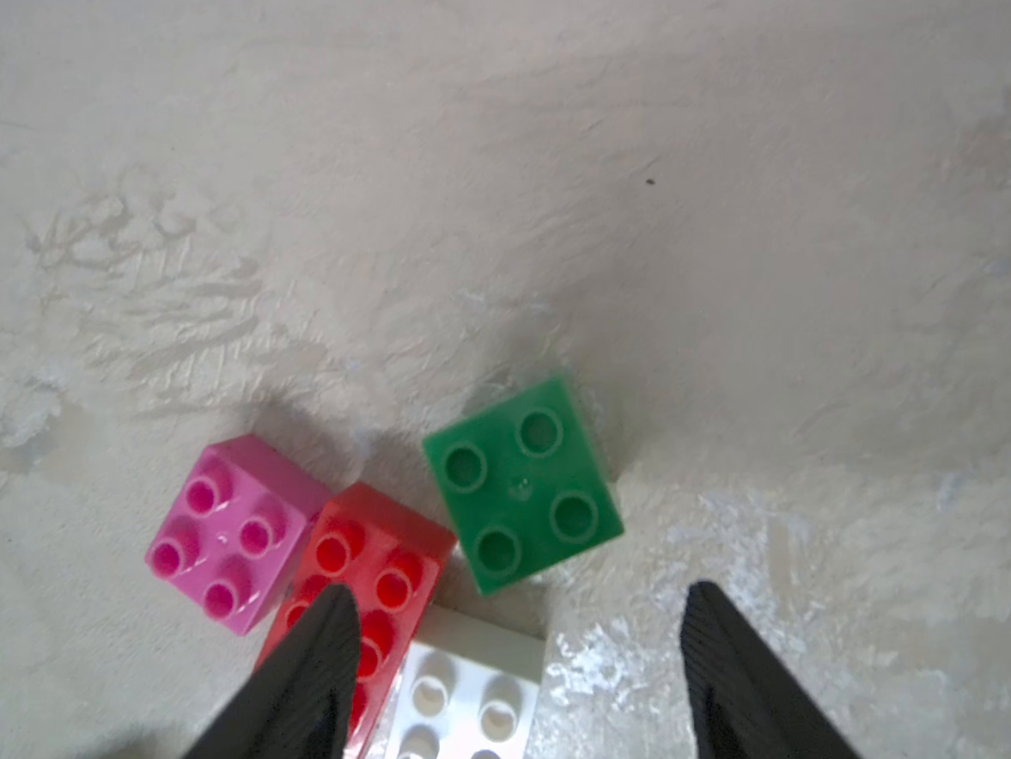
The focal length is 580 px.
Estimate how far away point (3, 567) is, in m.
0.170
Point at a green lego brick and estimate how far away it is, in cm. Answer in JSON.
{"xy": [514, 462], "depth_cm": 11.7}
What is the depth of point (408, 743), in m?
0.137
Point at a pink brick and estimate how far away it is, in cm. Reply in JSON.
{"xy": [246, 509], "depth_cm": 14.3}
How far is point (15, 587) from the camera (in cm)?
16.9
